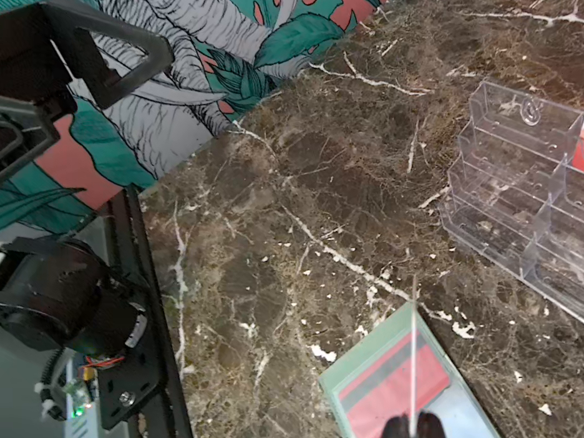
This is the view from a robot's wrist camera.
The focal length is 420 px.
Pick the nearer of the spot at (x=143, y=222) and the spot at (x=80, y=388). Return JSON.
=> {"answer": "spot at (x=80, y=388)"}
Along the viewing direction, how far away is the spot at (x=300, y=200)? I need it in cm. Return JSON.
=> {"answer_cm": 55.4}
Quick one: the spot at (x=145, y=119) nearer the lens than the spot at (x=525, y=348)? Return JSON.
=> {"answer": false}
How far is the spot at (x=120, y=38) from me, looking through this camera? I need it in cm. Return JSON.
=> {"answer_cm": 29.3}
What distance separates the spot at (x=465, y=349) from the camera? I need it in cm. Return JSON.
=> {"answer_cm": 32.9}
